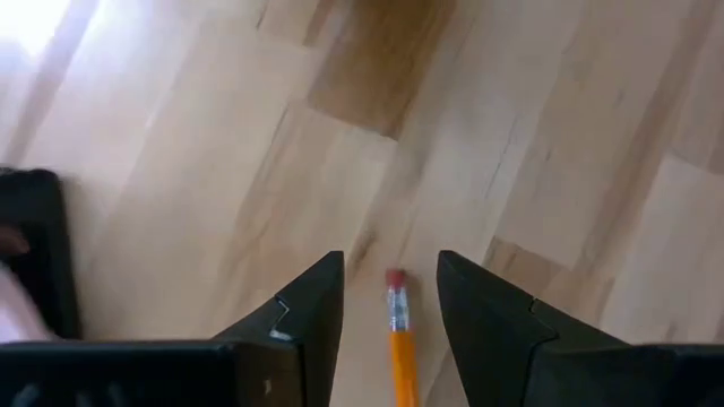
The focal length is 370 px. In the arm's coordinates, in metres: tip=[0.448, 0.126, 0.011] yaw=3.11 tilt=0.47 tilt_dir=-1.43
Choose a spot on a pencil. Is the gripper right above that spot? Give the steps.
Pencil: pixel (403, 356)
Where the gripper would land: (398, 267)
Error right in the picture ≈ 0.002 m
Error up in the picture ≈ -0.029 m
Picture right, in the arm's axes = (cos(yaw), sin(yaw)) = (cos(3.11), sin(3.11)) = (-1.000, 0.032)
Picture up, in the arm's axes = (-sin(yaw), cos(yaw)) = (-0.032, -1.000)
Move = error right × picture right + error up × picture up = 0.002 × (-1.000, 0.032) + (-0.029) × (-0.032, -1.000) = (-0.001, 0.029) m
Target = tip + move = (0.448, 0.126) + (-0.001, 0.029) = (0.447, 0.155) m
Length of the move = √((-0.001)² + 0.029²) = 0.029 m
Lined up (within 0.02 m)? 0.029 ≥ 0.02, so no
